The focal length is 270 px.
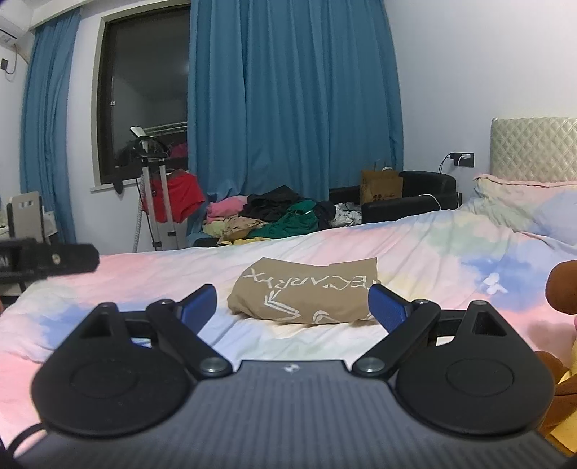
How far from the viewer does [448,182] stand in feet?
4.769

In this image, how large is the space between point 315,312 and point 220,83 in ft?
5.365

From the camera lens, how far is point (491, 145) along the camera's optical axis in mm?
1034

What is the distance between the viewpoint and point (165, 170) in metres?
1.320

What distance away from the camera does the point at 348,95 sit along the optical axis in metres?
1.773

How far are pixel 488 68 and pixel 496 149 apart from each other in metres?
0.490

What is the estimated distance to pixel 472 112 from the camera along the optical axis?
120.1 centimetres

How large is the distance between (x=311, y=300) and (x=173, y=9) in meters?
2.329

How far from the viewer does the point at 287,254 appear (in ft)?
2.317

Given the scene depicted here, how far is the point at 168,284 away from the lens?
574mm

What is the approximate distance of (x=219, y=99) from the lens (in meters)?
1.567

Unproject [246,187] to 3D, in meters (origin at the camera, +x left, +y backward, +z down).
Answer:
(0.311, -1.767, -0.245)

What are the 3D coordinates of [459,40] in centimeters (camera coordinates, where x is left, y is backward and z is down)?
(-100.6, -109.4, -110.1)

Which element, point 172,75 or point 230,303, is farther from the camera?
point 172,75

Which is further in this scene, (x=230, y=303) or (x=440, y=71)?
(x=440, y=71)

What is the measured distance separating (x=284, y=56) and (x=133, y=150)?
3.994ft

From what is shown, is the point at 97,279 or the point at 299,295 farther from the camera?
the point at 97,279

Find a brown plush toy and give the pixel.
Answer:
(563, 289)
